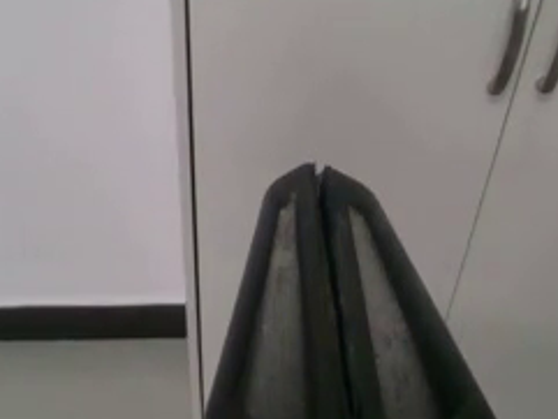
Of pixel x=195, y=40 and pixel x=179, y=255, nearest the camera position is pixel x=195, y=40.
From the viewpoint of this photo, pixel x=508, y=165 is sixty-one centimetres away.
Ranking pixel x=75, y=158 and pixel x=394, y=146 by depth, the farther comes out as pixel x=75, y=158.
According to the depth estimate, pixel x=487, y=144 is sixty centimetres from the camera.
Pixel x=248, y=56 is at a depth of fifty-two centimetres.
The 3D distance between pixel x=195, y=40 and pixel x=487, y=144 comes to twenty-four centimetres.
